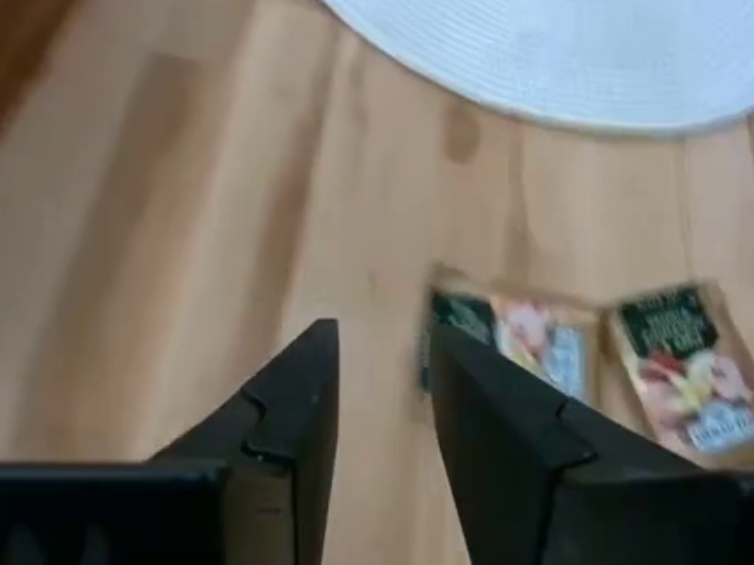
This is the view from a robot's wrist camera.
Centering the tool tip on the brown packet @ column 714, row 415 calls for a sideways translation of 13.8 cm right.
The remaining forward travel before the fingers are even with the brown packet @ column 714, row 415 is 9.5 cm.
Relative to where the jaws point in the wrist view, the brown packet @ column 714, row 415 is 8.4 cm down.
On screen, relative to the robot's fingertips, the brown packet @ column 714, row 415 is lower.
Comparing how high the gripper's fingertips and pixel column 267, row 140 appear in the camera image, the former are lower.
